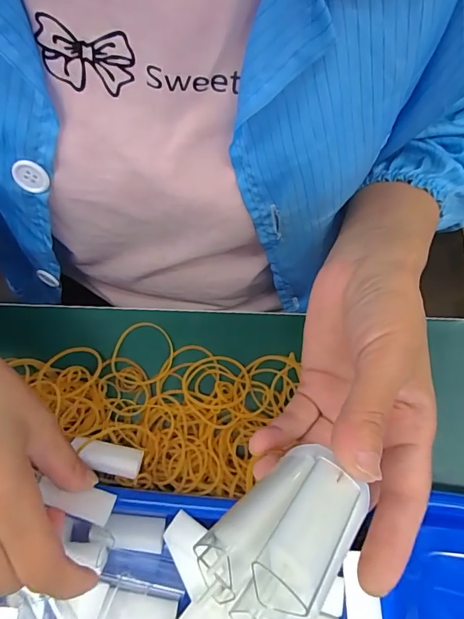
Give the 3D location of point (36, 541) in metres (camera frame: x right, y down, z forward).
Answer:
(-0.087, 0.103, 0.186)

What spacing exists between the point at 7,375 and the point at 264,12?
0.202m

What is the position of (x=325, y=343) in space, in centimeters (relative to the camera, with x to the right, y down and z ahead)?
(5.2, 1.9, 23.1)

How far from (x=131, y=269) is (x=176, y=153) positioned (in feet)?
0.424

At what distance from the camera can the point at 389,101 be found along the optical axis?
0.683ft

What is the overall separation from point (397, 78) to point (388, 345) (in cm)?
12.7

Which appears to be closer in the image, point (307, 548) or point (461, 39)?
point (307, 548)

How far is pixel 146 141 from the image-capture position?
8.75 inches

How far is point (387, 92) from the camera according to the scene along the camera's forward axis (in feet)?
0.666

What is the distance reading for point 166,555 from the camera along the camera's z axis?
27.1 cm

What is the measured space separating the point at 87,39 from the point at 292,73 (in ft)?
0.308

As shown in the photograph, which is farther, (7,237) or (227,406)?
(7,237)

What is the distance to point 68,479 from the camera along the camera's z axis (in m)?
0.232

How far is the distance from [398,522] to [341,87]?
0.193m

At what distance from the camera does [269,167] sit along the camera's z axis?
0.735 feet

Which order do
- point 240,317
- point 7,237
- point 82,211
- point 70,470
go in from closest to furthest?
point 70,470
point 82,211
point 240,317
point 7,237

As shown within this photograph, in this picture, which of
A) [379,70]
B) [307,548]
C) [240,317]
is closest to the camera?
[307,548]

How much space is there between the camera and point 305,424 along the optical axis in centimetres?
22.2

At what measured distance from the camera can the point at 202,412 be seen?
287 mm

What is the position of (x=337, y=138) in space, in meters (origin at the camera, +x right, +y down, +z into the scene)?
(0.054, -0.087, 0.212)

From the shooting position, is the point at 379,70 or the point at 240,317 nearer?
the point at 379,70

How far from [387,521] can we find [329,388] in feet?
0.231

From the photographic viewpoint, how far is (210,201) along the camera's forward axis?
0.807 feet
